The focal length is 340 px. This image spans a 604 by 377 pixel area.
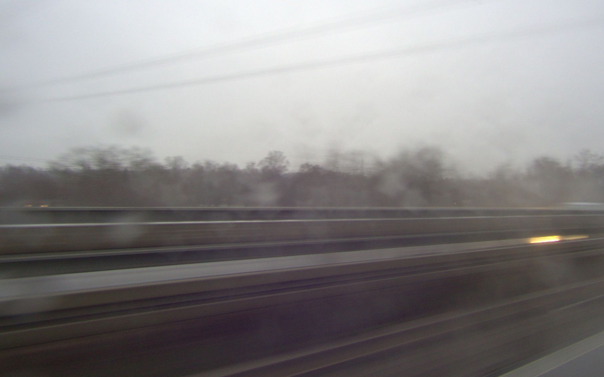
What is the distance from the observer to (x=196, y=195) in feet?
13.5

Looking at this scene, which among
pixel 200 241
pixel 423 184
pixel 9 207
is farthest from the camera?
pixel 423 184

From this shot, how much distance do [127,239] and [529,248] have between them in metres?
5.56

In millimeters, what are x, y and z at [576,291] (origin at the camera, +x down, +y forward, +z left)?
(1629, 5621, -4537)

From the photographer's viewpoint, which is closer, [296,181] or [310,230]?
[310,230]

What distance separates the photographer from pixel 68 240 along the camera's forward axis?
2392 mm

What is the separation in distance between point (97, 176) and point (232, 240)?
1.74 m

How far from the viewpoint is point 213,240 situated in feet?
9.67

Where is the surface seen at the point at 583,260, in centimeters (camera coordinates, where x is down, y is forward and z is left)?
(142, 692, -572)

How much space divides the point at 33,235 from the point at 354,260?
2.70 metres

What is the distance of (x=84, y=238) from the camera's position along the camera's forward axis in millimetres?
2441

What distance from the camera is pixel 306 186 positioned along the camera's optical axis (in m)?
28.4

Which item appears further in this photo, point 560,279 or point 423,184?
point 423,184

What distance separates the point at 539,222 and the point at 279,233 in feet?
16.4

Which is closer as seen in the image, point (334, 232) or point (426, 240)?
point (334, 232)

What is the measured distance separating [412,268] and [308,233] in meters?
1.40

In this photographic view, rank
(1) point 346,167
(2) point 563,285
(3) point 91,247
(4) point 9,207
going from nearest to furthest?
(3) point 91,247
(4) point 9,207
(2) point 563,285
(1) point 346,167

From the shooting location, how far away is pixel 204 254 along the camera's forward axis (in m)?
4.27

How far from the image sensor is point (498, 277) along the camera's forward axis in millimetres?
5340

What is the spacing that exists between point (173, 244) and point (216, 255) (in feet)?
5.06

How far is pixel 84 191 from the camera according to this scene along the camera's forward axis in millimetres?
3281

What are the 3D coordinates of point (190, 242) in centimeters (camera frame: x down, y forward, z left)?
(43, 284, 93)

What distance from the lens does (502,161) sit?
36.5m
